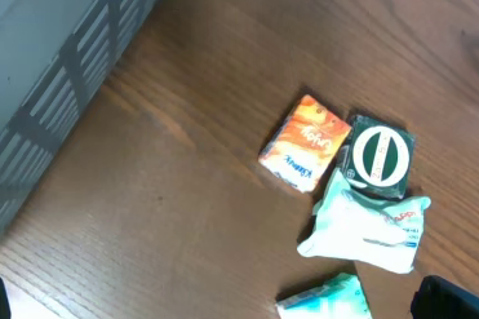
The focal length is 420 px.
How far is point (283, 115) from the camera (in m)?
0.402
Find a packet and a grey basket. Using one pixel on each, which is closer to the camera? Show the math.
Packet: pixel (368, 229), depth ≈ 36.5 cm
Grey basket: pixel (39, 47), depth ≈ 10.8 cm
Depths: 10.8 < 36.5
Closer: grey basket
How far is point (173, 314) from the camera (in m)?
0.363
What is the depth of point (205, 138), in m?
0.386
